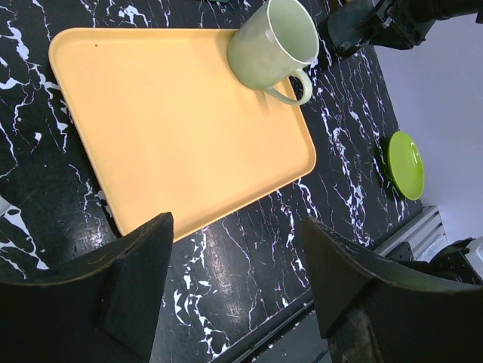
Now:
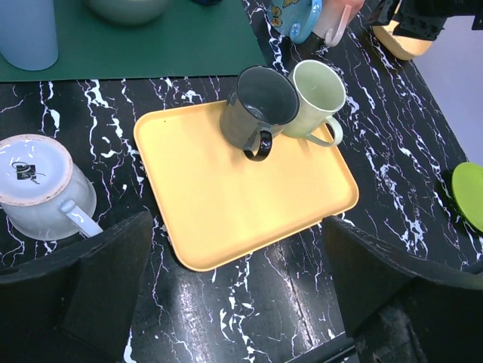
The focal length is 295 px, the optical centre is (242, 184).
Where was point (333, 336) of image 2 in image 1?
[286, 304]
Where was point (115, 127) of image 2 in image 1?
[15, 42]
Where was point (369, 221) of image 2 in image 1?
[321, 185]
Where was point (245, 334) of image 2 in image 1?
[202, 315]
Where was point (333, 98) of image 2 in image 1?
[306, 48]
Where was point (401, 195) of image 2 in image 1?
[349, 160]
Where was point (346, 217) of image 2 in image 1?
[301, 182]
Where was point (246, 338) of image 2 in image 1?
[203, 319]
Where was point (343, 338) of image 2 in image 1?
[294, 304]
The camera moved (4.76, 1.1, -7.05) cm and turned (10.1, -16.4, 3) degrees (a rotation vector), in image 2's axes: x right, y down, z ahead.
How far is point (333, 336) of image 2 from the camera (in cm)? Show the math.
In image 1: (286, 304)
Lens distortion: small
Corrected for the turn = (286, 304) rotated by (-10.1, 16.4, -3) degrees = (398, 381)
Parallax in x = 398 − 333 = 65 px
Pixels from centre = 398 − 242 = 156 px
Depth = (focal length × move right − pixels from centre × move ahead) / parallax = (295 × 4.76 − 156 × (-7.05)) / 65 = (1404.2 − (-1099.8)) / 65 = 2504 / 65 = 38.5 cm
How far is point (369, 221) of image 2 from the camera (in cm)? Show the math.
In image 1: (321, 185)
Lens distortion: small
Corrected for the turn = (321, 185) rotated by (-10.1, 16.4, -3) degrees = (426, 234)
Parallax in x = 426 − 369 = 57 px
Pixels from centre = 426 − 242 = 184 px
Depth = (focal length × move right − pixels from centre × move ahead) / parallax = (295 × 4.76 − 184 × (-7.05)) / 57 = (1404.2 − (-1297.2)) / 57 = 2701.4 / 57 = 47.4 cm
